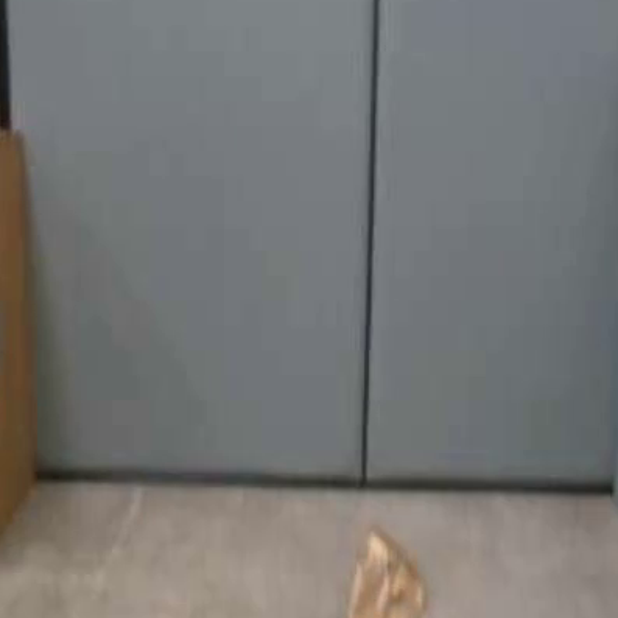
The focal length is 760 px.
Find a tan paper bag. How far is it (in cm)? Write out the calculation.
Pixel: (383, 600)
Endpoints: (348, 595), (424, 614)
Size in the image = sqrt((424 - 348)^2 + (614 - 595)^2) = 78 px
Real size: about 10.0 cm
Distance = focal length * real size / size in the image = 760 * 10.0 / 78 = 97.4 cm
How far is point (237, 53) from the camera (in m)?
1.123
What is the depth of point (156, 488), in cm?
126.0
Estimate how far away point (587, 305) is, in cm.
116.6
